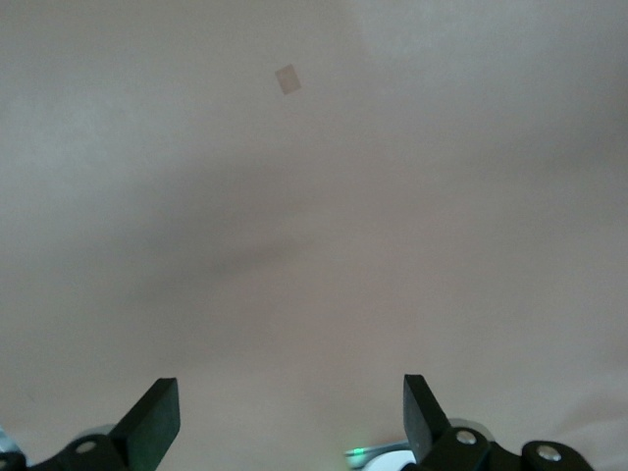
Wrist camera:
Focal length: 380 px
* **lens-to-point (130, 173) distance (cm):** 52
* **point (220, 91) z-depth (cm):** 48
* **point (176, 209) observed depth (cm):** 54
* **more remote of point (515, 132) and point (70, 336):** point (70, 336)
